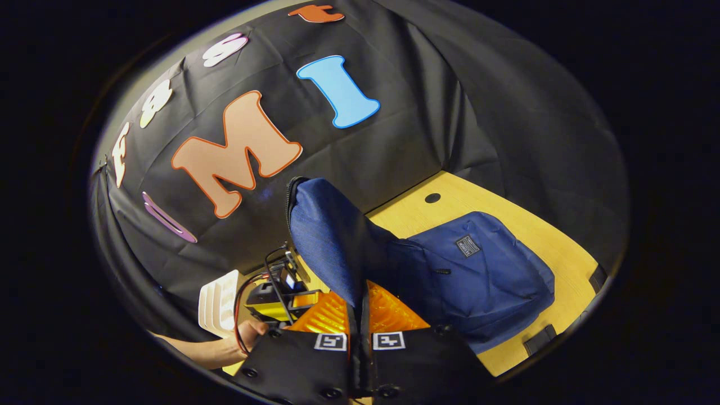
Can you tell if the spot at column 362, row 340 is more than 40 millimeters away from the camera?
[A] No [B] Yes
[B]
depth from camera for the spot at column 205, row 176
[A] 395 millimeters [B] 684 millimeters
[A]
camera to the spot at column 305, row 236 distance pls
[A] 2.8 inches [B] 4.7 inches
[B]
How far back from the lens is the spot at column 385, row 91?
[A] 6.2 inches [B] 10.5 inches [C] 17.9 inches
[C]
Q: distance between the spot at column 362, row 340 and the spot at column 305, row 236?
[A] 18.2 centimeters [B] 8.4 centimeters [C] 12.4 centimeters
[B]
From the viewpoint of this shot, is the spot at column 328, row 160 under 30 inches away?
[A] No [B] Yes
[B]
